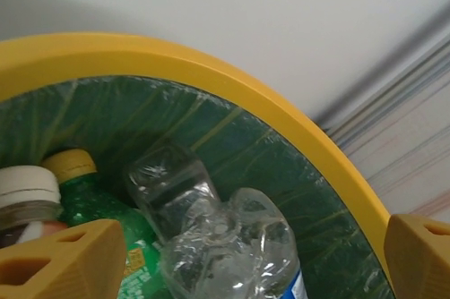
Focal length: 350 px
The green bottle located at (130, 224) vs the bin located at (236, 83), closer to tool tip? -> The green bottle.
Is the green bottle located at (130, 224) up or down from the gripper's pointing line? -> Down.
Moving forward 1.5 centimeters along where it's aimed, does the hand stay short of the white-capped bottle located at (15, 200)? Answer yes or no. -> Yes.
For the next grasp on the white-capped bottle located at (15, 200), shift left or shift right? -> Left.
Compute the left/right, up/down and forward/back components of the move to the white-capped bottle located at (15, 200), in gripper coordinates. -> Left 9.3 centimeters, then down 2.2 centimeters, then forward 3.6 centimeters.
